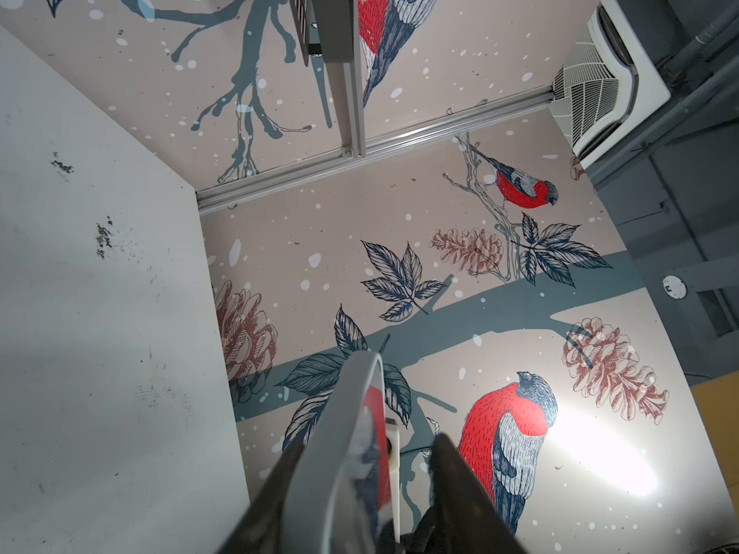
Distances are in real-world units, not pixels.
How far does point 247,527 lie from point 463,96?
0.870 m

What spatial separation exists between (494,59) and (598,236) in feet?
1.459

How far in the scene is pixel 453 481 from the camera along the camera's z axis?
7.5 cm

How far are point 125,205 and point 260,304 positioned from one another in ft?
1.103

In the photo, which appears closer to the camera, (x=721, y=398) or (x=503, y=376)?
(x=503, y=376)

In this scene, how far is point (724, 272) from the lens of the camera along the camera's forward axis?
1710mm

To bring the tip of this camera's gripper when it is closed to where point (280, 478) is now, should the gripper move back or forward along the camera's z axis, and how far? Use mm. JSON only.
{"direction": "back", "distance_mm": 20}

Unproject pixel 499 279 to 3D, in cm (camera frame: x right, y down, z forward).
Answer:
(30.2, 0.4, 72.5)

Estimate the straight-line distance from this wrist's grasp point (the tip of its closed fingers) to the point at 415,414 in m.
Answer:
0.639

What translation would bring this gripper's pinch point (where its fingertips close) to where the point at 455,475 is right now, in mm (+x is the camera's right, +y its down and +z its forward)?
(22, -4, -19)

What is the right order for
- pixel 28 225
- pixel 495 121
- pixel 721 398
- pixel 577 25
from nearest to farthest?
1. pixel 28 225
2. pixel 577 25
3. pixel 495 121
4. pixel 721 398

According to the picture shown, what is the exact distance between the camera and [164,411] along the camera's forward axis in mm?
451

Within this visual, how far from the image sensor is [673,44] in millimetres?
1694

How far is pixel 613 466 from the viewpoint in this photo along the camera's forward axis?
0.657m

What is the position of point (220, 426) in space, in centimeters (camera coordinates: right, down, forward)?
(-27.6, 25.8, 57.9)

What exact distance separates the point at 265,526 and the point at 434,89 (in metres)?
0.804

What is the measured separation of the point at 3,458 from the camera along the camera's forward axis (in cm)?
25.7

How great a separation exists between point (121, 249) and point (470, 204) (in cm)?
70.1

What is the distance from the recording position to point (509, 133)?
0.812 meters

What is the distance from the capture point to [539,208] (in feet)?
2.480

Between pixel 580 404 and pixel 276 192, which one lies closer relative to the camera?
pixel 580 404

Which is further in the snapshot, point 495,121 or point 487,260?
point 495,121

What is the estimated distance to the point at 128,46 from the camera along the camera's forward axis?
0.439 metres

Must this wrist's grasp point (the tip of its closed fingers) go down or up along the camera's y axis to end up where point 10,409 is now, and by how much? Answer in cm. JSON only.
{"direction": "down", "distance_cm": 5.9}

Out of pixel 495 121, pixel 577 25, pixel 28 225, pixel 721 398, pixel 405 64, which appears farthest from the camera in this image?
pixel 721 398

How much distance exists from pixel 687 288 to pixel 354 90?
2410mm

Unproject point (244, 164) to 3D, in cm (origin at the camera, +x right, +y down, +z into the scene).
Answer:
(-29.9, -25.4, 74.0)
